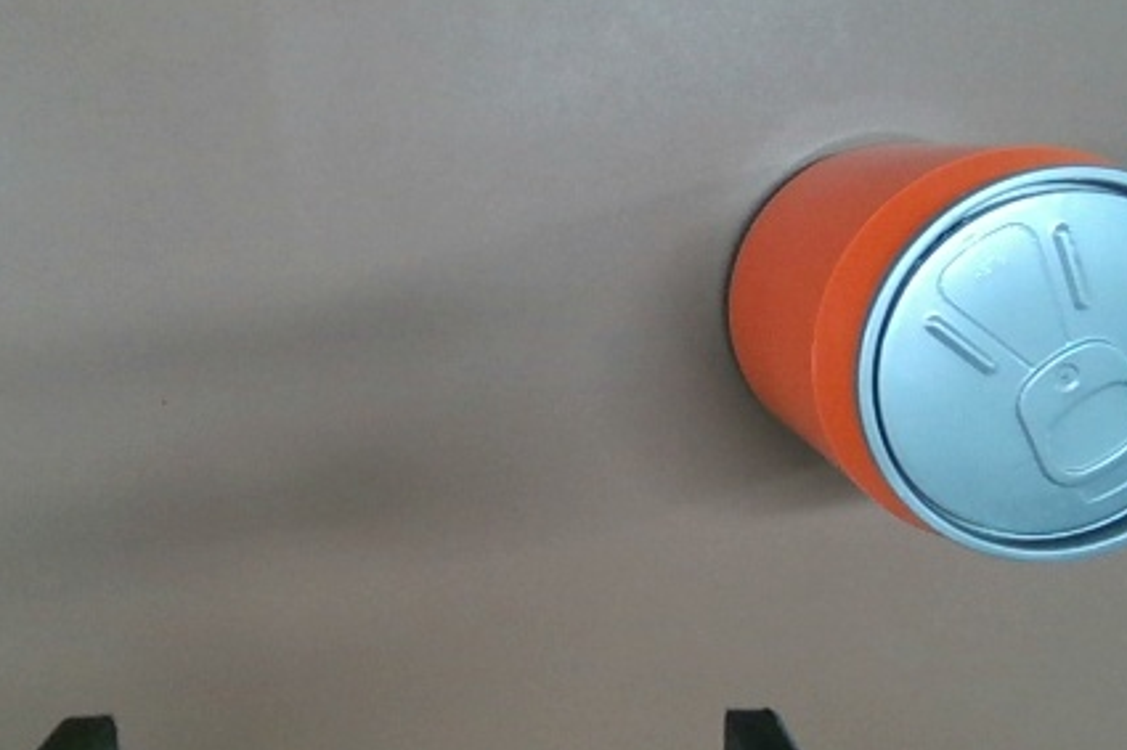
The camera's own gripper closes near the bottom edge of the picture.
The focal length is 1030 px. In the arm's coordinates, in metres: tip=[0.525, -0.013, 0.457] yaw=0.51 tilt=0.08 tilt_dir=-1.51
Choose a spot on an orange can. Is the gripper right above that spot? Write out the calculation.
Orange can: pixel (1011, 335)
Spot straight below the gripper: (491, 312)
Gap right in the picture ~ 0.215 m
Gap up in the picture ~ 0.017 m (measured in the arm's xy plane; from this camera angle, the point appears below the landing spot)
Picture right, in the arm's axes = (cos(yaw), sin(yaw)) = (cos(0.51), sin(0.51)) = (0.873, 0.488)
Picture up, in the arm's axes = (-sin(yaw), cos(yaw)) = (-0.488, 0.873)
Move = gap right * picture right + gap up * picture up = 0.215 * (0.873, 0.488) + 0.017 * (-0.488, 0.873) = (0.179, 0.120) m
Goal = tip + move = (0.525, -0.013) + (0.179, 0.120) = (0.704, 0.107) m
Distance to move = sqrt(0.179**2 + 0.120**2) = 0.216 m
Lined up (within 0.02 m)? 0.216 >= 0.02, so no
